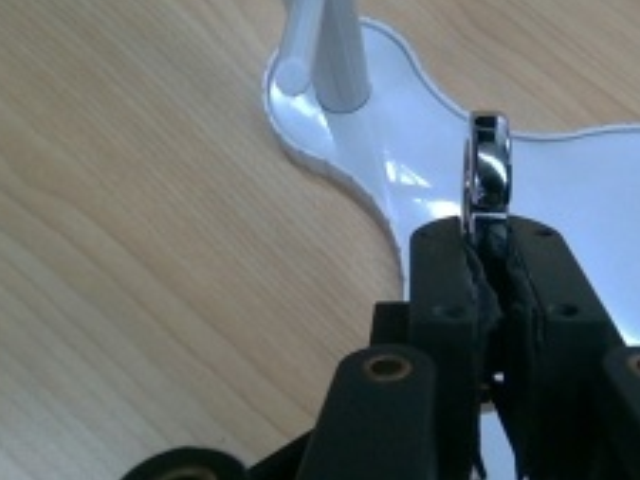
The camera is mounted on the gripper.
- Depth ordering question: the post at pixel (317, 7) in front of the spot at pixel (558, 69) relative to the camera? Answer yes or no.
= yes
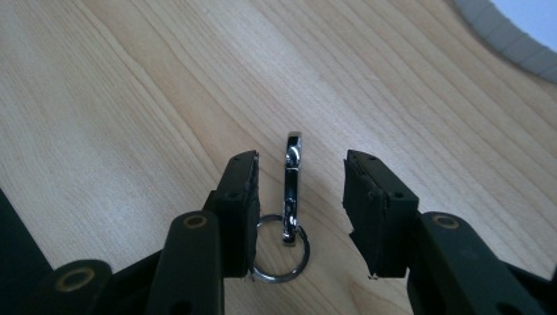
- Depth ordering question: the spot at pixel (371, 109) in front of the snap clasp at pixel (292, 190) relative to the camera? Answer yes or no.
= no
